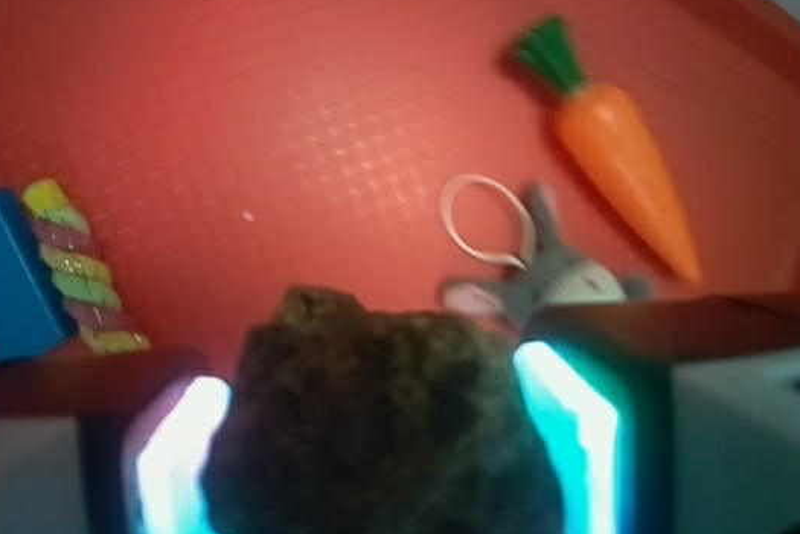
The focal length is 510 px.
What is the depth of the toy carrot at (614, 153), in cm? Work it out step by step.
Physical size ≈ 3.0 cm
Endpoints: (585, 176), (648, 128)
Size in the image = √((648 - 585)² + (176 - 128)²) = 79 px
Distance = focal length · physical size / size in the image = 510 · 3.0 / 79 = 19.4 cm
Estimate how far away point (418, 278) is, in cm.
19.7
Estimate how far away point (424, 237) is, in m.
0.198
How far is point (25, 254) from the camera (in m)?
0.167
